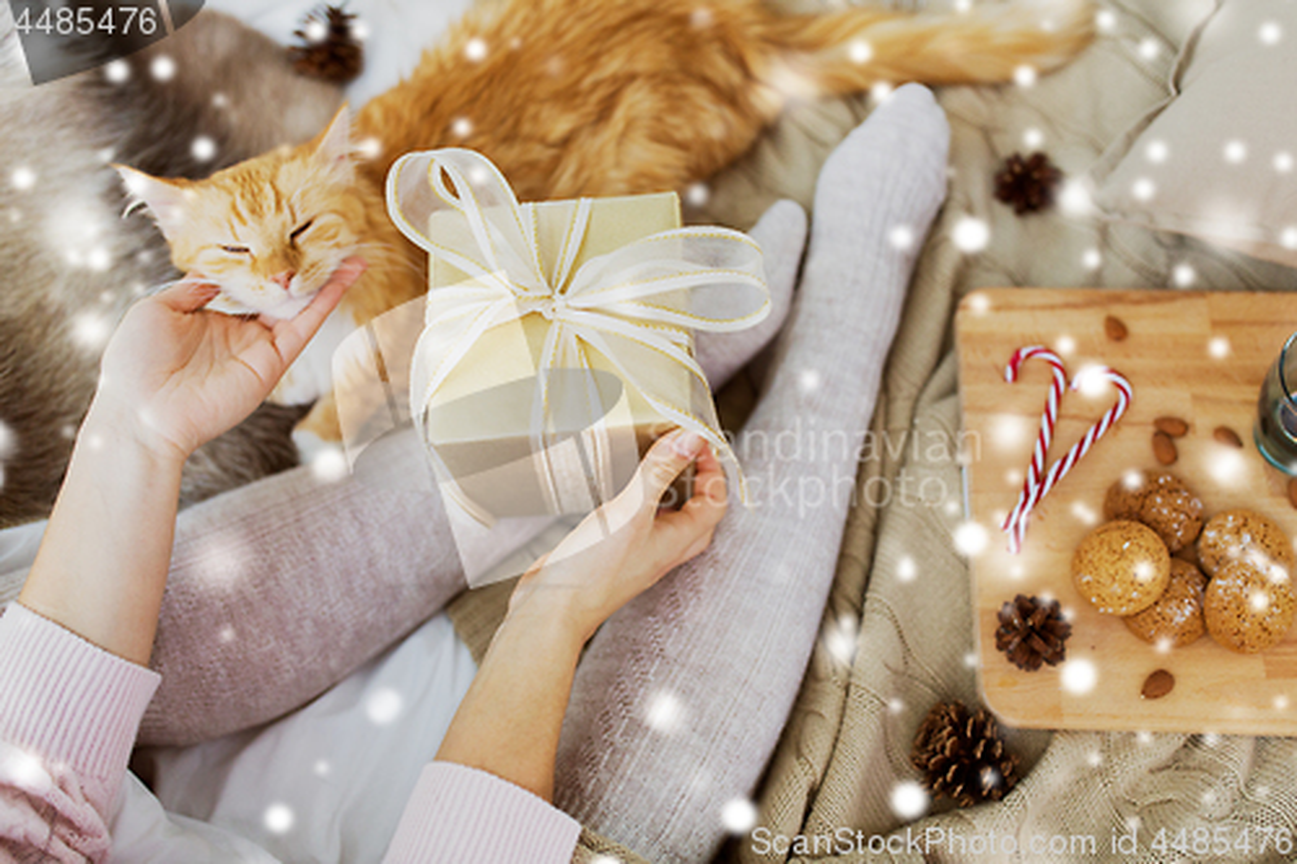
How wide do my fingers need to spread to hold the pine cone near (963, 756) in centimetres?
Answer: 6.0 centimeters
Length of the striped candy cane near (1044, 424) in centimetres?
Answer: 14.6 centimeters
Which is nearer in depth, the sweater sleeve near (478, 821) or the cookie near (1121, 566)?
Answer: the sweater sleeve
